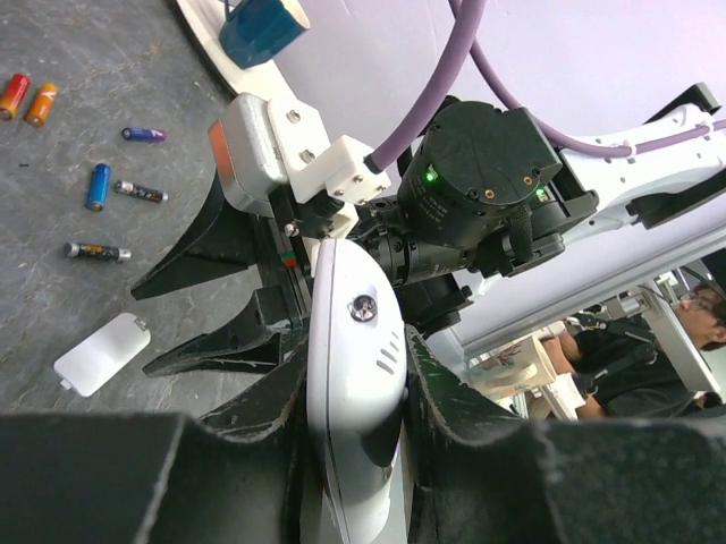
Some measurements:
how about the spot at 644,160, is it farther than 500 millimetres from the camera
No
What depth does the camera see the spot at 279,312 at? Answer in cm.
Approximately 20.2 centimetres
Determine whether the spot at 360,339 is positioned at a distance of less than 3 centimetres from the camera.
No
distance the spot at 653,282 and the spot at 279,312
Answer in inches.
Approximately 39.6 inches
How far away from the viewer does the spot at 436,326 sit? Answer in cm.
Approximately 52.2 centimetres
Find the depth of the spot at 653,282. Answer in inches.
Approximately 37.9 inches
